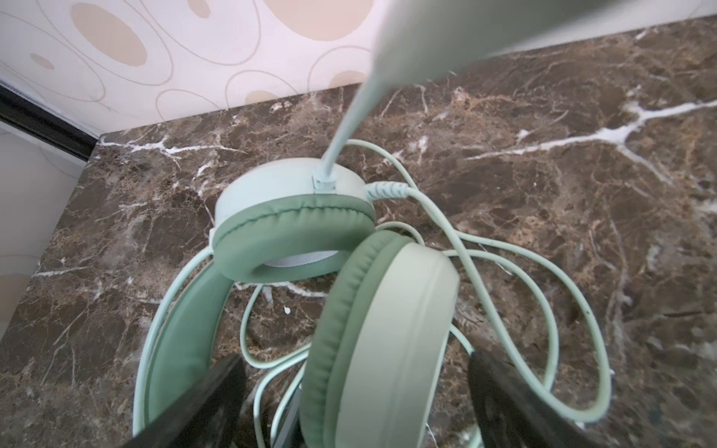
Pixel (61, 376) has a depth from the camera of 244 mm.
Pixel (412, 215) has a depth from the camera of 203 mm.
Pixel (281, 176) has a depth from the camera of 127 mm.
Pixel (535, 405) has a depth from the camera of 65 mm.
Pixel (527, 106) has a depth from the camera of 208 mm.
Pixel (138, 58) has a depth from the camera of 271 mm.
